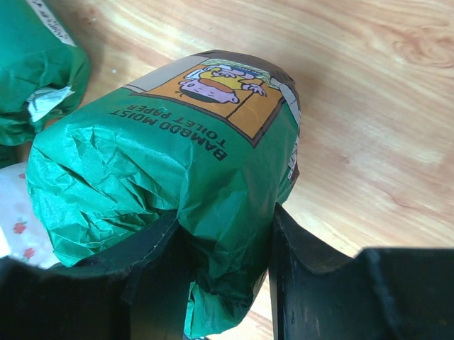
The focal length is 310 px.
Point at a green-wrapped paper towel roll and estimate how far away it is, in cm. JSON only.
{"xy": [182, 143], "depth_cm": 10.4}
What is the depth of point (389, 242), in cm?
27.4
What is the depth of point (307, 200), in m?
0.284
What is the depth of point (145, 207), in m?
0.110
